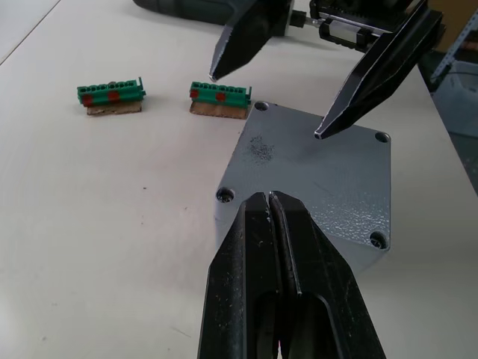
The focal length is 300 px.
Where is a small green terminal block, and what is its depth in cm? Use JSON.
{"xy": [229, 96], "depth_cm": 22.9}
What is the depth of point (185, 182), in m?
0.194
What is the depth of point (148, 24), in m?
0.308
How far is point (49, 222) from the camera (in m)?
0.170
